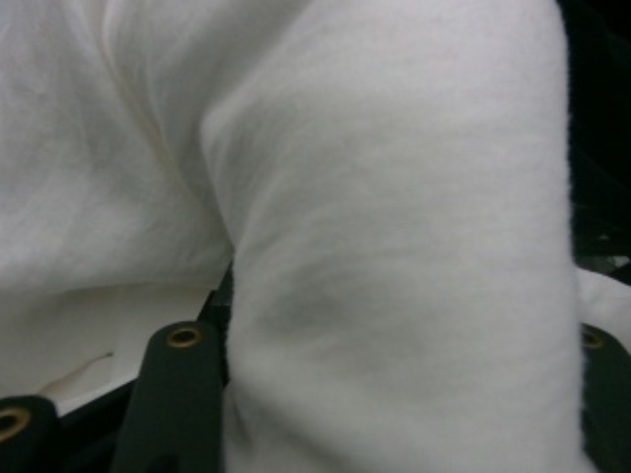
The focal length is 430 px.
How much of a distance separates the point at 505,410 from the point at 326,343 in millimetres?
26

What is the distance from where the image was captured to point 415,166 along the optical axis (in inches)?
2.43

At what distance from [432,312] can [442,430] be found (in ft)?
0.05

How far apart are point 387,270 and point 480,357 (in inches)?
0.65

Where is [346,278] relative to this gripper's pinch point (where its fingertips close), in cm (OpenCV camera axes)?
(-0.7, -0.1, -5.0)

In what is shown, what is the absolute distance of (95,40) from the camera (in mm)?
105

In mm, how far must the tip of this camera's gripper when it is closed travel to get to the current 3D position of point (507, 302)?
59

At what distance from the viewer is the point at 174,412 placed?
0.07 meters

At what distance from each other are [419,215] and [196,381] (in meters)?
0.04

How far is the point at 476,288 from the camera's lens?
5.6 centimetres

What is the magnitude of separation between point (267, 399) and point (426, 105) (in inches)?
1.97

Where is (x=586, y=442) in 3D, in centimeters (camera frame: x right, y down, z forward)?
(3.9, 2.9, 6.0)

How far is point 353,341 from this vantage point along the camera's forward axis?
0.06m

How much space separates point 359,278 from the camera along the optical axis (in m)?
0.06

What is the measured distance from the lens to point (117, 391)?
74 millimetres

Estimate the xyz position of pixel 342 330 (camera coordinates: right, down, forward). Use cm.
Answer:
(0.4, 1.4, 6.3)

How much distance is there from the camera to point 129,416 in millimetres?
64

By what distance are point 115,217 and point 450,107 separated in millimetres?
87

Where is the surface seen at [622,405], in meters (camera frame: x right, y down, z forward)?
(0.046, 0.025, 0.063)

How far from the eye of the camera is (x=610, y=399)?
2.53 inches
